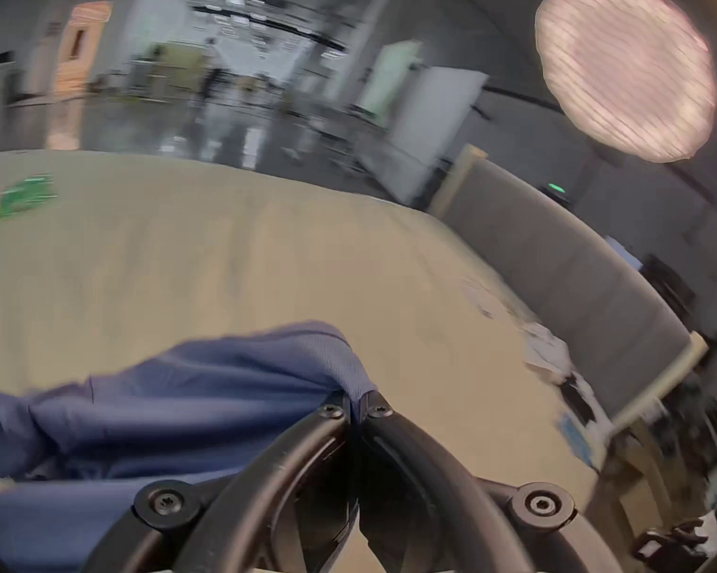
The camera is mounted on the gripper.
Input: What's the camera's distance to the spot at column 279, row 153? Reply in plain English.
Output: The camera is separated from the spot at column 279, row 153 by 290.3 centimeters.
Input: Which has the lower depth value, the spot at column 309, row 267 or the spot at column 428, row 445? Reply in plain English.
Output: Weighing the spot at column 309, row 267 against the spot at column 428, row 445 for camera distance, the nearer is the spot at column 428, row 445.
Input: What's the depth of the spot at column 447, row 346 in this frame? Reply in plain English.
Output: The distance between the lens and the spot at column 447, row 346 is 47.5 centimeters.
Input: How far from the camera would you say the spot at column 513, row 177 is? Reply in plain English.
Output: The spot at column 513, row 177 sits 86.0 centimeters from the camera.
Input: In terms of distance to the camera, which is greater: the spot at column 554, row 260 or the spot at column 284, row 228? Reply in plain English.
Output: Between the spot at column 554, row 260 and the spot at column 284, row 228, the more distant from the lens is the spot at column 554, row 260.
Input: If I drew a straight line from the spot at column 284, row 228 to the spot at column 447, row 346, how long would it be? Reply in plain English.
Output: Taking depth into account, the spot at column 284, row 228 and the spot at column 447, row 346 are 41.1 centimeters apart.
